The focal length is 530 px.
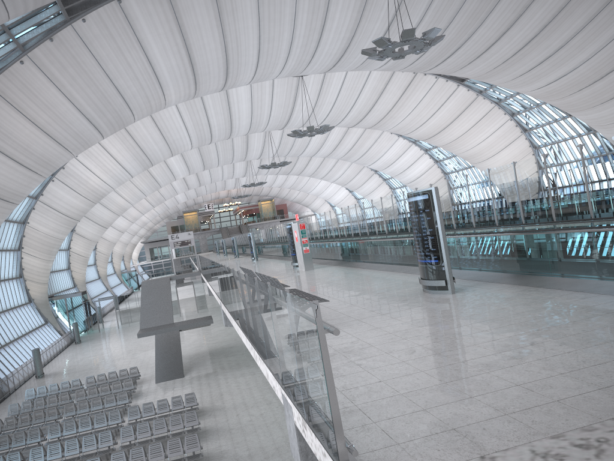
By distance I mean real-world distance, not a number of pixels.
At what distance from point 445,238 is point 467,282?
153 centimetres

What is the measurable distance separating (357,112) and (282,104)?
25.9 ft

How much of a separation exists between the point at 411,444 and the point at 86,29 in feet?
83.7

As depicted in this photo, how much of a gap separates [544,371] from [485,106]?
4999 cm

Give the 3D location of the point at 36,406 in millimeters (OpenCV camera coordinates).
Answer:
(-12273, 7978, 24106)

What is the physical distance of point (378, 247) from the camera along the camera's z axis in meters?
15.5

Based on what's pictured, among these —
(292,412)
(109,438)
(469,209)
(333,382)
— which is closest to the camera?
(333,382)

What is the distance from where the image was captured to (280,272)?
2085cm

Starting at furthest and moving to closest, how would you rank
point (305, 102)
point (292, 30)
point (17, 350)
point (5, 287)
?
point (305, 102)
point (5, 287)
point (17, 350)
point (292, 30)

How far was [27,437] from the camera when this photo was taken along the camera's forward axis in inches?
780

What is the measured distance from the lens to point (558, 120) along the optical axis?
4737 cm

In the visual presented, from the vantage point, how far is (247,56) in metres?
30.4

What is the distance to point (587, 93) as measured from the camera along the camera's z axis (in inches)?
1478

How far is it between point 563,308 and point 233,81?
97.8 ft

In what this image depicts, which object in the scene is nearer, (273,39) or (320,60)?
(273,39)

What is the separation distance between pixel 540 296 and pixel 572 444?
16.2 feet

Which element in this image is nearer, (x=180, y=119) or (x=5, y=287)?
(x=5, y=287)

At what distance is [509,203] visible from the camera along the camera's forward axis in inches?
455

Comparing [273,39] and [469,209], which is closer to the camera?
[469,209]

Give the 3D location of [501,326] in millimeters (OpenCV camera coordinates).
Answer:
(2322, 1141, 6345)

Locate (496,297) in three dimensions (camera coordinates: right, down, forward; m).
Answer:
(2.94, 1.03, 8.23)

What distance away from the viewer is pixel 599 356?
4.66m

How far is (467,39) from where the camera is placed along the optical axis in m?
33.3
